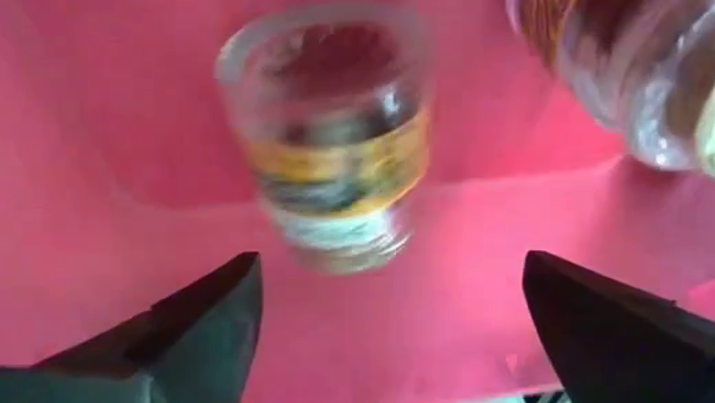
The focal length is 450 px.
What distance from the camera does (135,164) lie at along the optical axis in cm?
12.1

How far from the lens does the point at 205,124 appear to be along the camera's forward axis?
0.12 meters

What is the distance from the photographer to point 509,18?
0.11m

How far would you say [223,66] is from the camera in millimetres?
104

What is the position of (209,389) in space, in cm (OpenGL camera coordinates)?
(-2.5, -3.2, -7.5)

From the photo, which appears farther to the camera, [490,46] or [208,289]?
[490,46]

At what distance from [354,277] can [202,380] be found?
0.234 feet

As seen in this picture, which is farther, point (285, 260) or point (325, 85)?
point (285, 260)

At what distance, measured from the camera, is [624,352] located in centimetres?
7.5

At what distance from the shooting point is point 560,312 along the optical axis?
0.09 meters

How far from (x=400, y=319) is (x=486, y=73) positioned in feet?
0.24

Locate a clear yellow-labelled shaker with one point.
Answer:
[330, 132]

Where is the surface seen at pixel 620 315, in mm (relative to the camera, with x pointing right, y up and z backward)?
(45, -19, -76)

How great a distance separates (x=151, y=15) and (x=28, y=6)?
0.02 meters

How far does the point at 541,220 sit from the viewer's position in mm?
148

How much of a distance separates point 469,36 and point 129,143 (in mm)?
91

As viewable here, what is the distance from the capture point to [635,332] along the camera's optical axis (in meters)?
0.07
